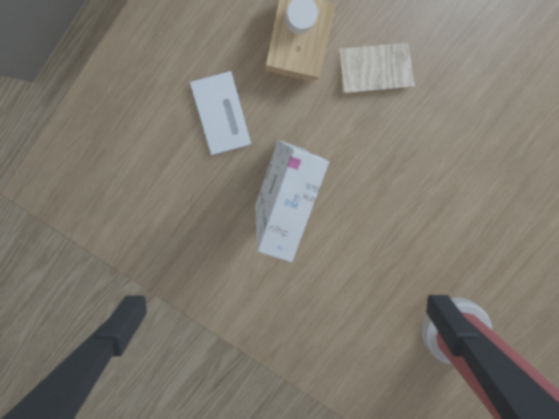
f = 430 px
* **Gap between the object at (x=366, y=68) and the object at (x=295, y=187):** 8.2 cm
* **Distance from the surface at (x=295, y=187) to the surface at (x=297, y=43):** 20.6 cm
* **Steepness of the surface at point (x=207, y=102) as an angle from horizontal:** 0 deg
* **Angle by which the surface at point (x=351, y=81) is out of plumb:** 73 deg
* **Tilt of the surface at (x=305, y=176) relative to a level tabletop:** 0 deg
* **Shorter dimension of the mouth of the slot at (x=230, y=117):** 0.9 cm
